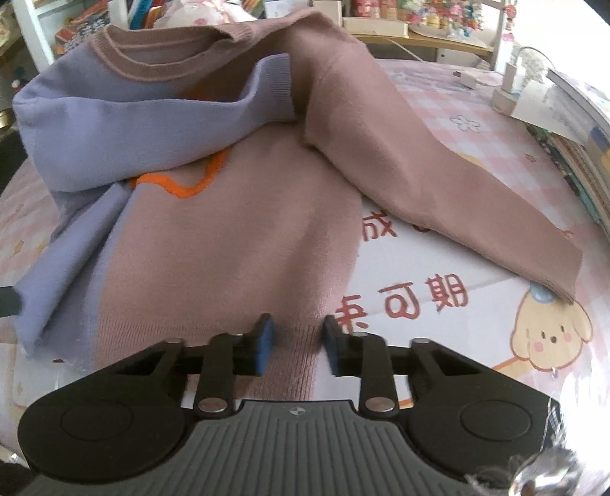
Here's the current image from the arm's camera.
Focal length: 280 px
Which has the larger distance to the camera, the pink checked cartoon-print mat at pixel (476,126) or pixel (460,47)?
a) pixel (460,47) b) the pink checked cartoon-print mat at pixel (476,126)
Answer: a)
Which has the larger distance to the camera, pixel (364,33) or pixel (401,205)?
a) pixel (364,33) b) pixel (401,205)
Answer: a)
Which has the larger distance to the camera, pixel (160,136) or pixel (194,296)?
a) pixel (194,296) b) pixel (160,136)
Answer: b)
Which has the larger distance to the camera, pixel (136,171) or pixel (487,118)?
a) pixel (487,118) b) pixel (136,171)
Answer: a)
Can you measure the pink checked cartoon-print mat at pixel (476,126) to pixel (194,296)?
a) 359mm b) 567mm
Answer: a)
